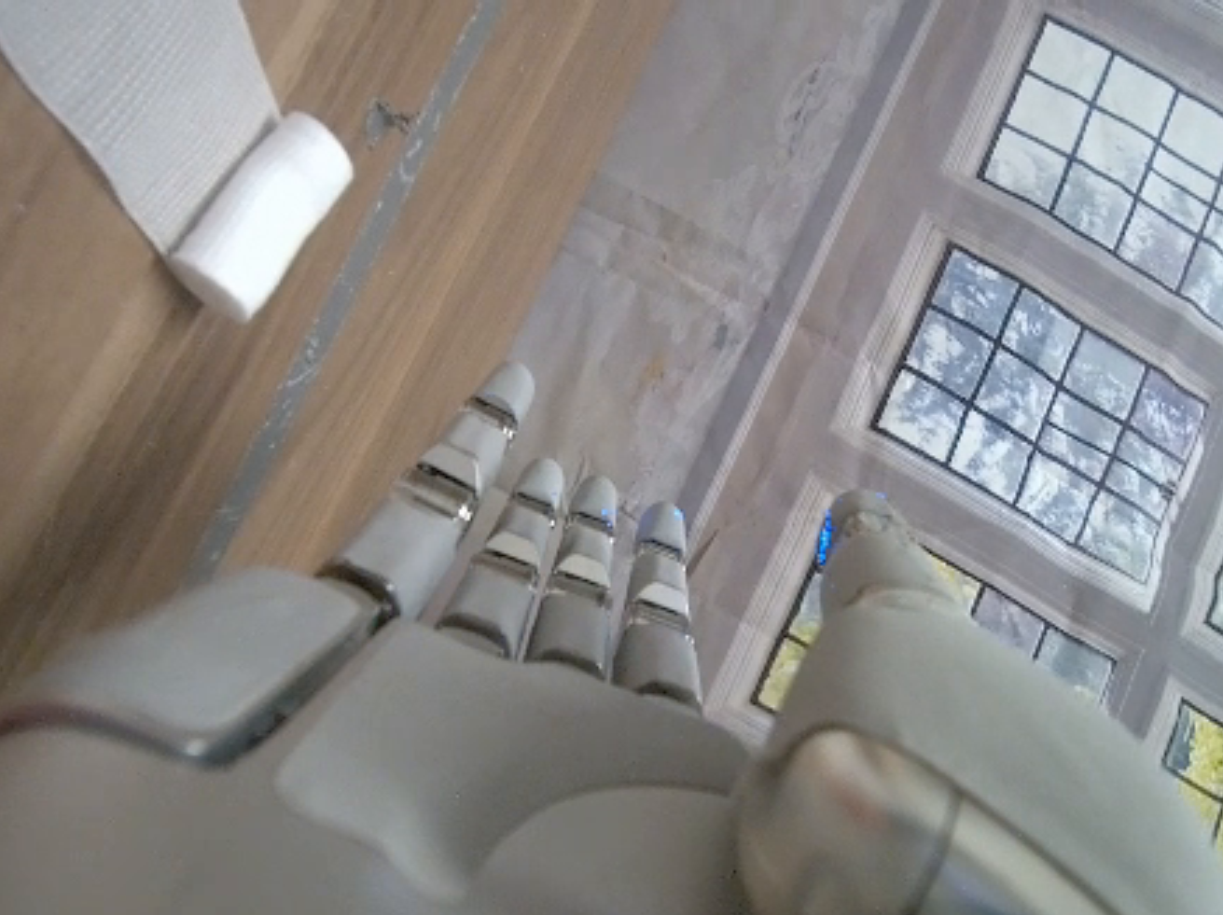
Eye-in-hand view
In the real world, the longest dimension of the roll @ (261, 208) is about 2.2 in.
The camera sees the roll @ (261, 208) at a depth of 6.6 in.
